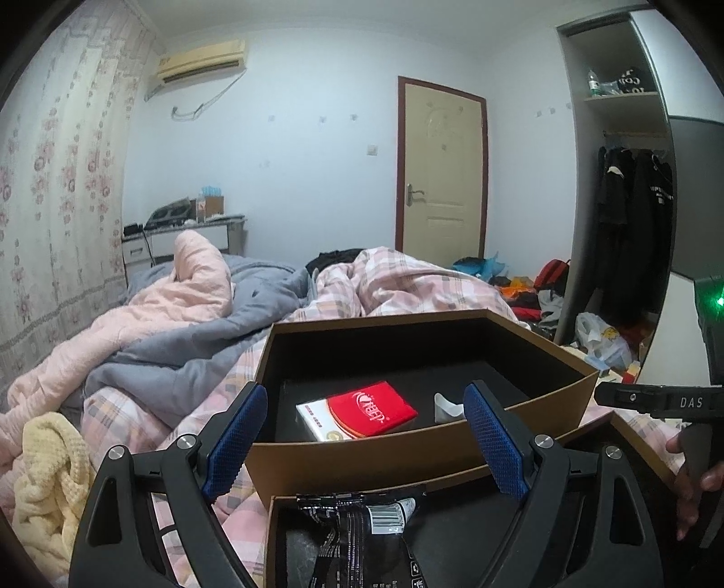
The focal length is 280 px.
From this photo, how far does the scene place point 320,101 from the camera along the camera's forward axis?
1.734 metres

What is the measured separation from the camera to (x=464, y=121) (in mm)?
2016

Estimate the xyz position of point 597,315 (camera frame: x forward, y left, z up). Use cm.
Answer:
(110.8, -124.1, -5.1)

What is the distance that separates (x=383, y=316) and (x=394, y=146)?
2.107m

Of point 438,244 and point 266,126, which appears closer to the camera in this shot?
point 266,126

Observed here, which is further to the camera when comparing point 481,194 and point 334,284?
point 481,194

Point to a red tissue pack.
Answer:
(362, 410)

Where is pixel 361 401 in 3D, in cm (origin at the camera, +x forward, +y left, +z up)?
(23.5, 0.3, -8.4)

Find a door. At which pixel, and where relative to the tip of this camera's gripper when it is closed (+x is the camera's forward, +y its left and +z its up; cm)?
[439, 181], offset (204.5, -64.3, 110.7)

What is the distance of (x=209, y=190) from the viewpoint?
1609mm

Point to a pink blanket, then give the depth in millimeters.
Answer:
(172, 294), 468 millimeters

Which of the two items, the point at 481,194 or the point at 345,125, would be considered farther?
the point at 481,194

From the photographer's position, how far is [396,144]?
1.994 meters

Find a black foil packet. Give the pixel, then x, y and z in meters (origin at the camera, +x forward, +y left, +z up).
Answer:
(358, 538), at (0.107, 0.004, -0.121)

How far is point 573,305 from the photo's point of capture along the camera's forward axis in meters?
1.073

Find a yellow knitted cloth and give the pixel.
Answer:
(43,475)

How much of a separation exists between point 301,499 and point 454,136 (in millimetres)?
2647

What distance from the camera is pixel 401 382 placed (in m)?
0.357

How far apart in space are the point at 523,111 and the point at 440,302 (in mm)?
2272

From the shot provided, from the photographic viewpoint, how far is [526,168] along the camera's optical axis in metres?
1.763

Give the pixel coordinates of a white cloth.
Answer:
[446,404]

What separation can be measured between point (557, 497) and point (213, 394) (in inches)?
14.72

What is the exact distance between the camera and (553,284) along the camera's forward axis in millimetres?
1484
